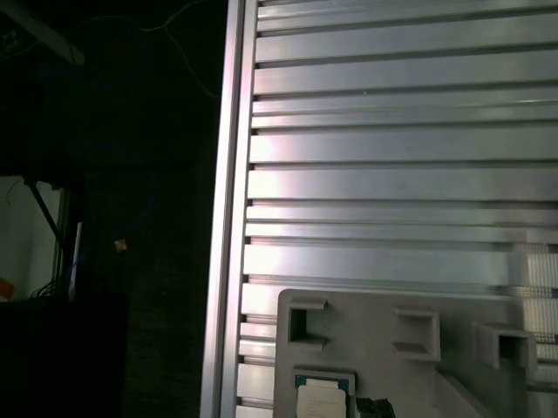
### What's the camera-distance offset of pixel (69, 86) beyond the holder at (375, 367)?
around 108.0 cm

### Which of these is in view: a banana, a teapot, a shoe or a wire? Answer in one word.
Wire

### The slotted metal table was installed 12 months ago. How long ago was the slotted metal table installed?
12 months ago

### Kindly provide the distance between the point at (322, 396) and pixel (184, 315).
around 107.3 cm

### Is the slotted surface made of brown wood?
No, the slotted surface is silvery metal.

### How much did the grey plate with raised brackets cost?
Can't tell from the photo.

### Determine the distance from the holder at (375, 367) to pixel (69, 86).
around 159.8 cm

